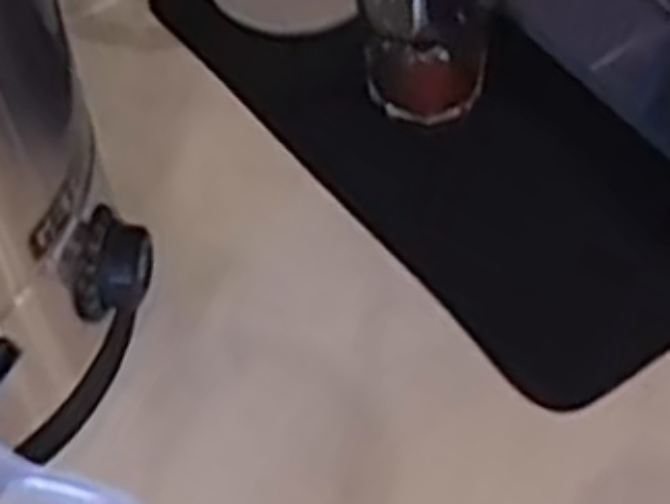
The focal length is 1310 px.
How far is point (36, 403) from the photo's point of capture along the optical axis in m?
0.701

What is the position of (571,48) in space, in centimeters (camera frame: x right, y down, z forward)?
(13.4, -11.5, 72.7)

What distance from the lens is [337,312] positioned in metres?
0.694

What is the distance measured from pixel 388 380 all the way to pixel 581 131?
18.7 cm

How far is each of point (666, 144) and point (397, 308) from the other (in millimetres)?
173

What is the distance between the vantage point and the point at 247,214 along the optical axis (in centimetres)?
73.9

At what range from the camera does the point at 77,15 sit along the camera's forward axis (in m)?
0.823

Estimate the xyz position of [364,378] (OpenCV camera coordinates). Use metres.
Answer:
(0.015, 0.064, 0.670)

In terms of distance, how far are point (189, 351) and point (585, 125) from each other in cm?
25.4

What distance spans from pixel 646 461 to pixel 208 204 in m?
0.282

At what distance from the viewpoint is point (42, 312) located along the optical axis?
2.231ft

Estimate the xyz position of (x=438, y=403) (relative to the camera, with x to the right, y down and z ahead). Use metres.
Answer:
(0.052, 0.075, 0.656)

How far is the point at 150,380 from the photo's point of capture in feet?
2.210

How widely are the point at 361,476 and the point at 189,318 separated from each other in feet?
0.417

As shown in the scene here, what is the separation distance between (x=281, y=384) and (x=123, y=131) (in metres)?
0.201

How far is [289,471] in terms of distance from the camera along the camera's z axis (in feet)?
2.128

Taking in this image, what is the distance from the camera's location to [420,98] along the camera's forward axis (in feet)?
2.425

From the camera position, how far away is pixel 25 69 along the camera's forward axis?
22.65 inches
